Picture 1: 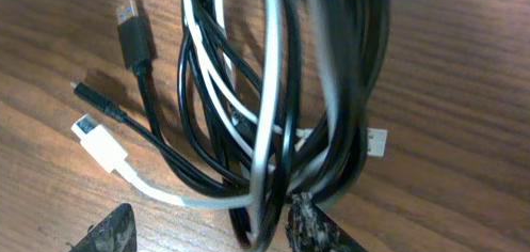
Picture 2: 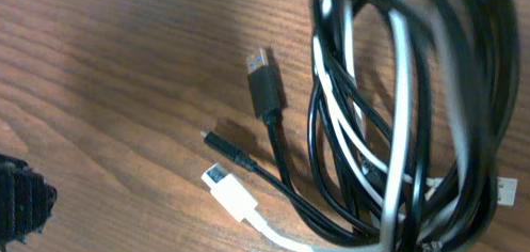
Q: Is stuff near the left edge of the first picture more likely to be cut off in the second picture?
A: No.
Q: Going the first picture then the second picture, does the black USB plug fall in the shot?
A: Yes.
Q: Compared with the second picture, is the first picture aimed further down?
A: Yes.
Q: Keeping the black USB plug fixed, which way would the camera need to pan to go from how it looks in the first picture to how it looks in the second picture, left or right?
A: Left.
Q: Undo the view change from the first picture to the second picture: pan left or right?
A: Right.
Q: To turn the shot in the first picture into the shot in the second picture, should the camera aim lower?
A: No.
